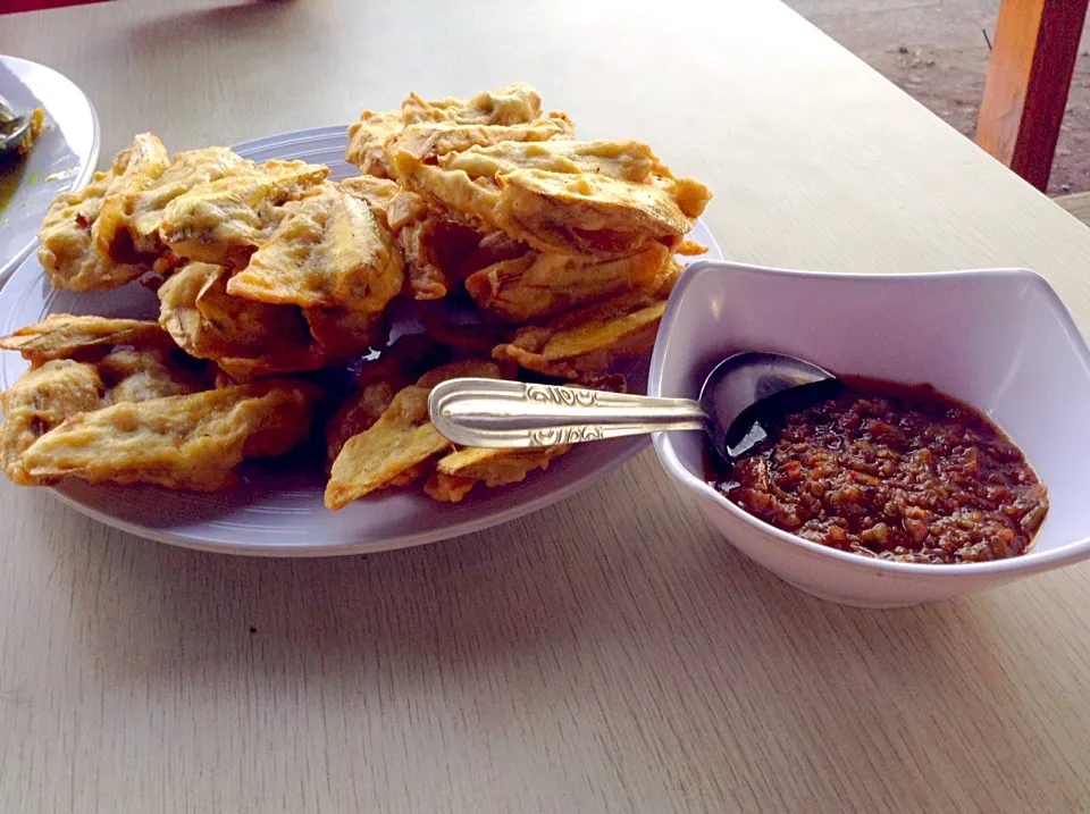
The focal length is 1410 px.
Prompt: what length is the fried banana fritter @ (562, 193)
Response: Best guess, 104 millimetres.

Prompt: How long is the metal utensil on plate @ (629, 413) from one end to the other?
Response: About 129 millimetres, I think.

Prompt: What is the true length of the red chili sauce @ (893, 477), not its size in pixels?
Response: Around 107 millimetres, longest side.

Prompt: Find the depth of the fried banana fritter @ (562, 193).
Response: It's 464 millimetres away.

